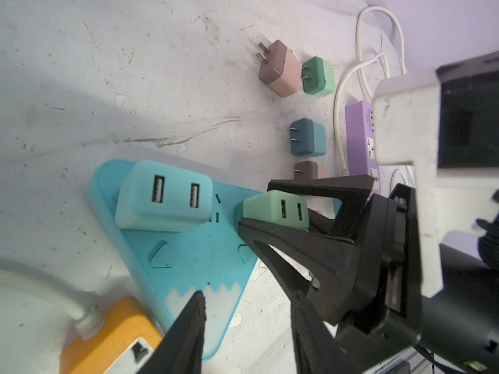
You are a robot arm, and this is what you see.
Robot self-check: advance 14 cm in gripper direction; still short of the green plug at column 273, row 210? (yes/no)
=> no
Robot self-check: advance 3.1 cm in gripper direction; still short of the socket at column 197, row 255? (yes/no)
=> yes
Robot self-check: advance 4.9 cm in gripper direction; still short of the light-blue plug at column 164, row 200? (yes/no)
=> no
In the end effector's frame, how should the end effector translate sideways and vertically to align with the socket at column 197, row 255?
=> 3.8 cm left and 2.0 cm down
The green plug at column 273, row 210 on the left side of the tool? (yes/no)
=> no
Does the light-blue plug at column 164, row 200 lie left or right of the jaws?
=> left
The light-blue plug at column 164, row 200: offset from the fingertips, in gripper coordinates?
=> 4.5 cm left, 3.1 cm up and 3.4 cm forward
